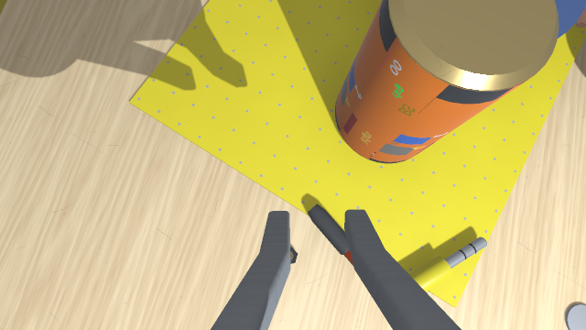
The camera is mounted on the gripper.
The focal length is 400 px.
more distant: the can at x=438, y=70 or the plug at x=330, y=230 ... the plug
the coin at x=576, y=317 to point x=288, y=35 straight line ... 25.4 cm
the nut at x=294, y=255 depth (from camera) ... 23.8 cm
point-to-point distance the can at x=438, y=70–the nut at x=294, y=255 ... 13.9 cm
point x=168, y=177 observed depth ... 24.8 cm
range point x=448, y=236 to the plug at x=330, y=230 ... 7.6 cm
